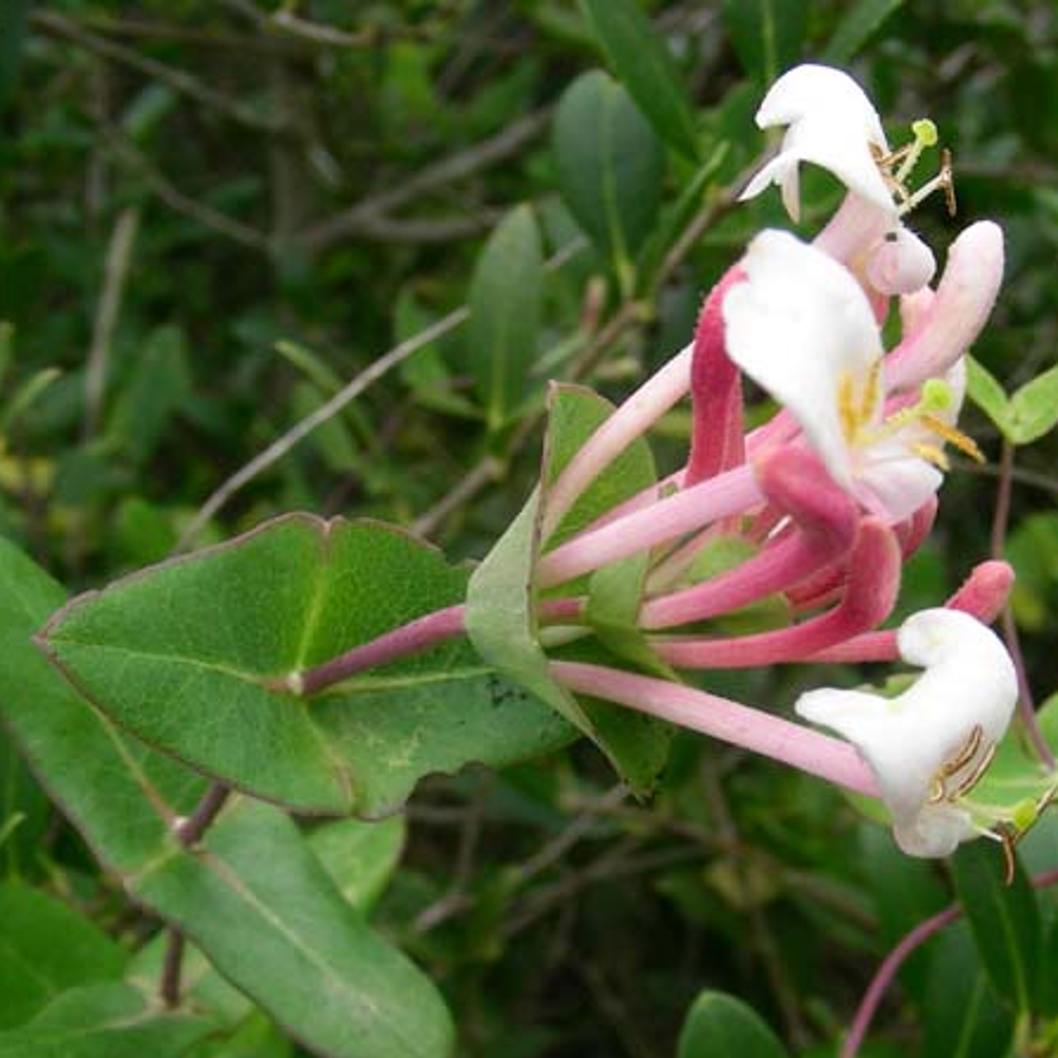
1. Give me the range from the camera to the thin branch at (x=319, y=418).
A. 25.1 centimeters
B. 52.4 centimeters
A. 25.1 centimeters
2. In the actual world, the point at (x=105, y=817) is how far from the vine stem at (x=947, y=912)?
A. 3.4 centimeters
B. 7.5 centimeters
B. 7.5 centimeters
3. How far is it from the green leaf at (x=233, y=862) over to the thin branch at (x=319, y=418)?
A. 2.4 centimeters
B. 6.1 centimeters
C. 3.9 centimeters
B. 6.1 centimeters
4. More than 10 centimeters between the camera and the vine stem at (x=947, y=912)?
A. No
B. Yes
B. Yes
